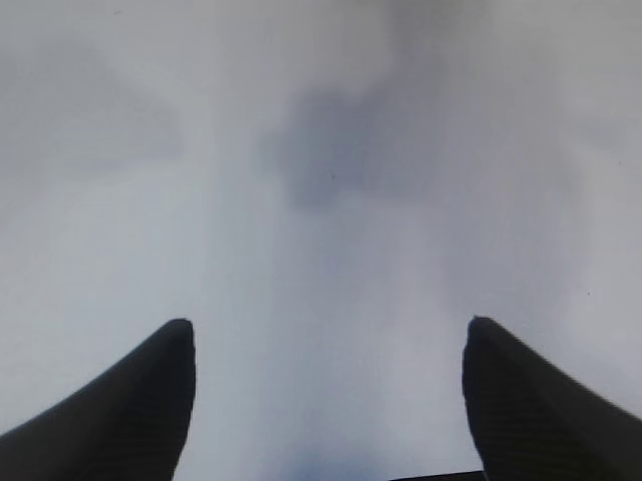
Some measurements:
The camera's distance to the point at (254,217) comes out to twenty-six centimetres.
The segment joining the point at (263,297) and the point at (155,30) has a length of fourteen centimetres.
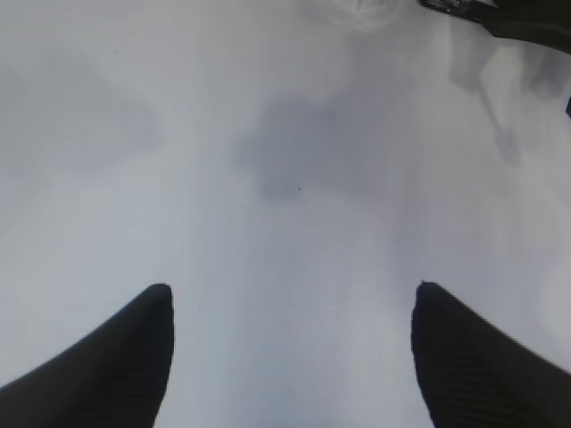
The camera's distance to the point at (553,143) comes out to thirty-two centimetres.
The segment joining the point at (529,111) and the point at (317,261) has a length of nineteen centimetres.
